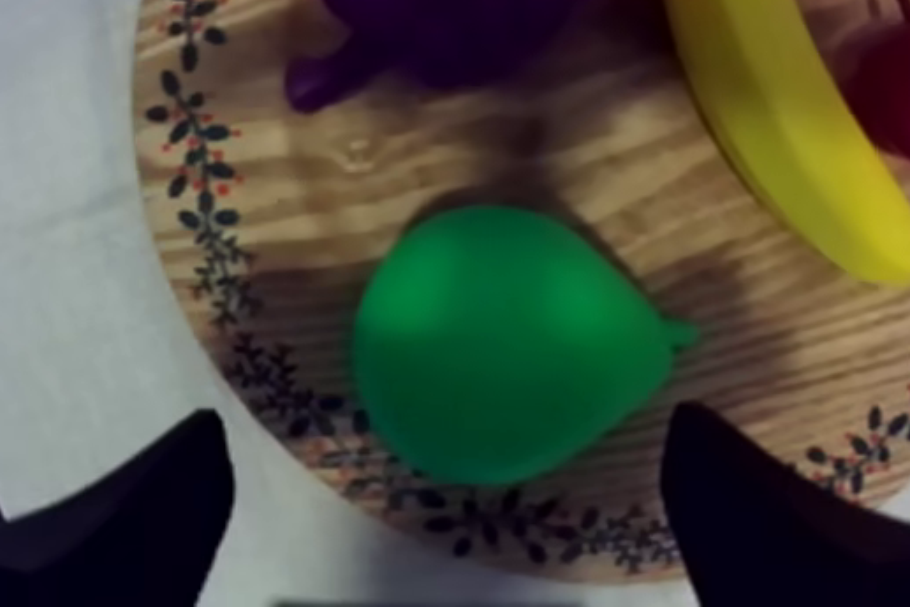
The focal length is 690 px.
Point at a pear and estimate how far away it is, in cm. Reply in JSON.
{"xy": [497, 342], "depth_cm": 13.9}
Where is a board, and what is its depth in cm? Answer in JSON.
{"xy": [287, 175], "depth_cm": 18.2}
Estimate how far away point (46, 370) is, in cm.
20.4
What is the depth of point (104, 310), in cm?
19.9
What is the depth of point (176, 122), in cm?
17.8
